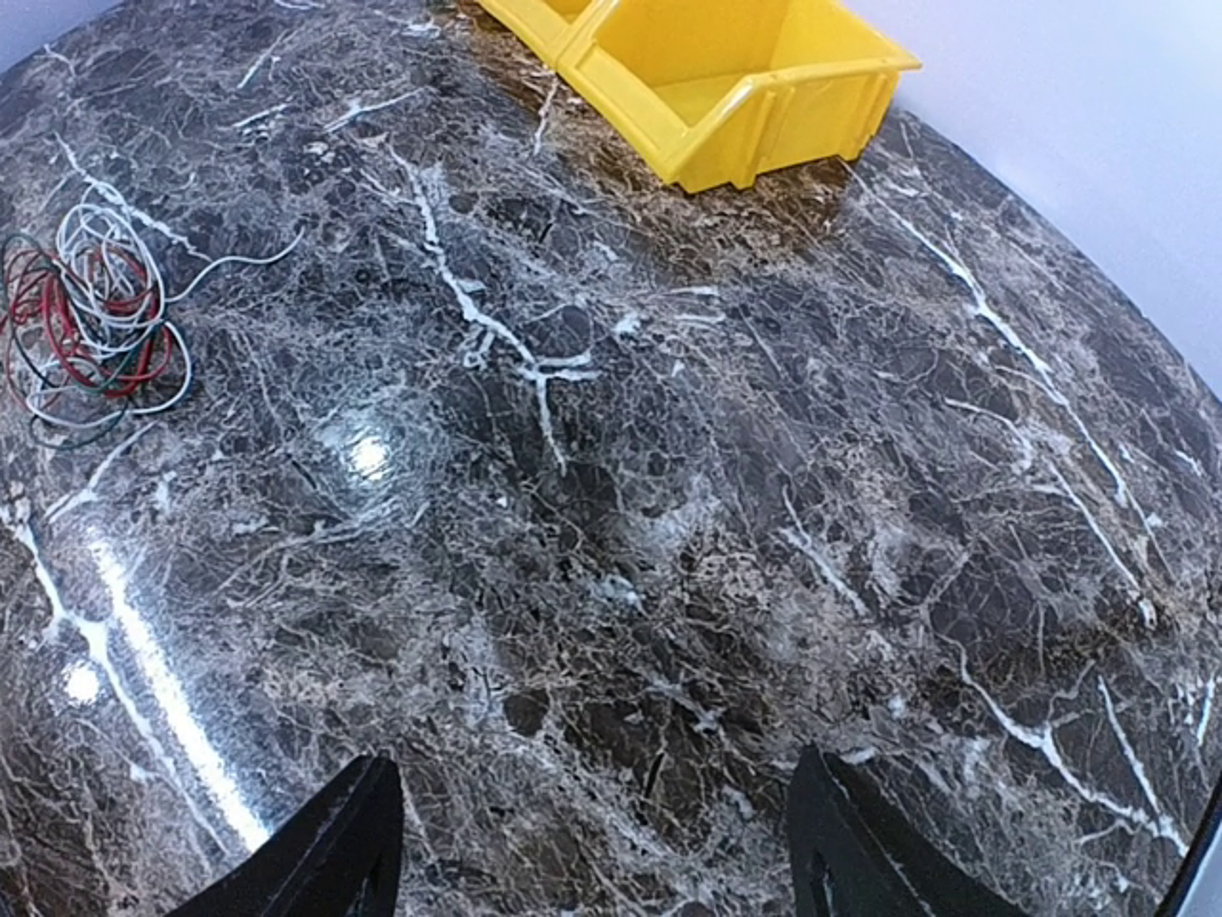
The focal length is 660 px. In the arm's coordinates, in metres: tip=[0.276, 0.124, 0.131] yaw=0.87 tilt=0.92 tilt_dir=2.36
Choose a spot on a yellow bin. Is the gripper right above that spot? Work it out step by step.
Yellow bin: at (757, 109)
Where the gripper would land: (560, 780)
Gap right in the picture ≈ 0.085 m
Gap up in the picture ≈ 0.282 m
Picture right, in the arm's axes = (cos(yaw), sin(yaw)) = (cos(0.87), sin(0.87)) = (0.645, 0.764)
Picture up, in the arm's axes = (-sin(yaw), cos(yaw)) = (-0.764, 0.645)
Move = gap right * picture right + gap up * picture up = 0.085 * (0.645, 0.764) + 0.282 * (-0.764, 0.645) = (-0.161, 0.247) m
New position = tip + move = (0.276, 0.124) + (-0.161, 0.247) = (0.115, 0.371) m
Distance to move = sqrt((-0.161)^2 + 0.247^2) = 0.295 m
Lined up (within 0.02 m)? 0.295 >= 0.02, so no
